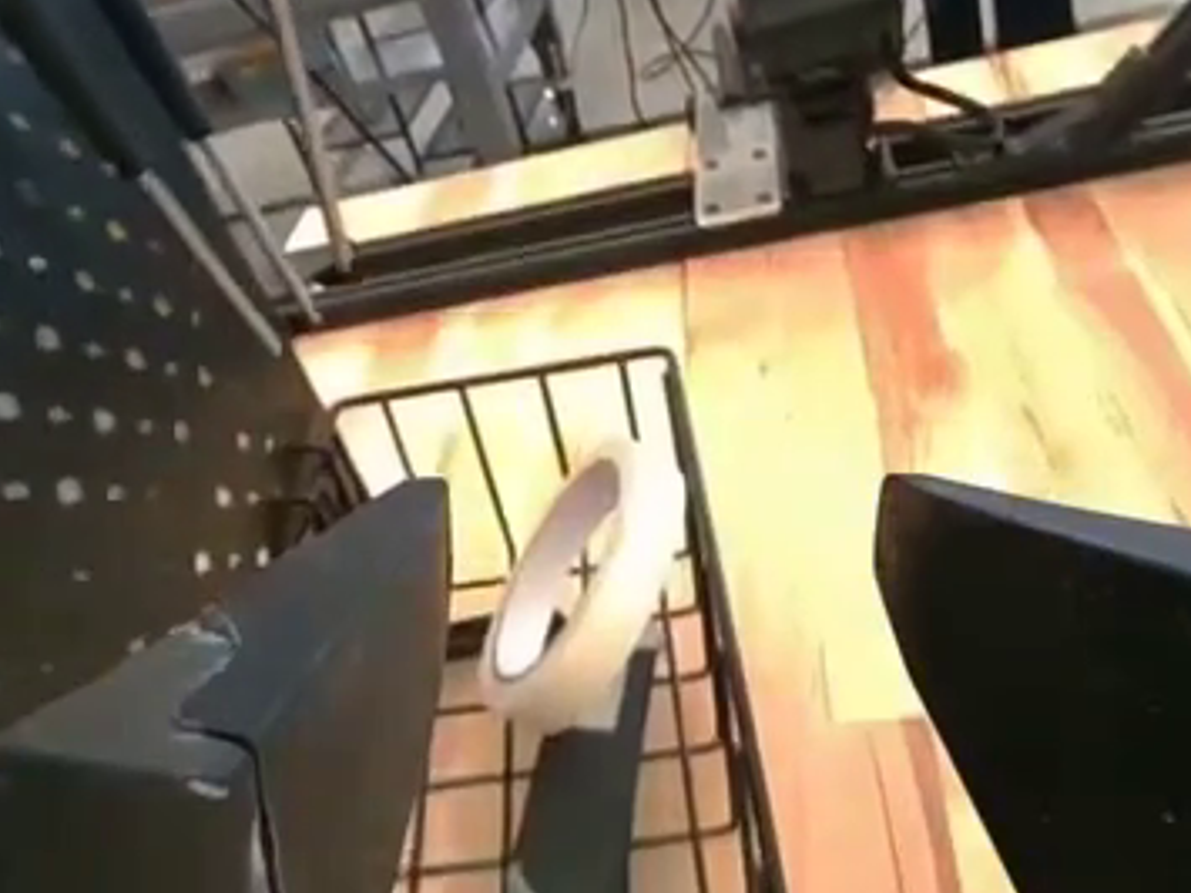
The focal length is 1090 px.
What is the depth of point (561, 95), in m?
2.575
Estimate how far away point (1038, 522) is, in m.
0.086
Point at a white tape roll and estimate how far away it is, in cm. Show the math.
Location: (551, 683)
Opposite edges: (532, 723), (639, 447)
Size in pixels = √((639 − 532)² + (723 − 447)²) = 296 px
Physical size ≈ 9.1 cm
Distance = focal length × physical size ÷ size in pixels = 1090 × 9.1 ÷ 296 = 33.5 cm
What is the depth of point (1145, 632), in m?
0.070
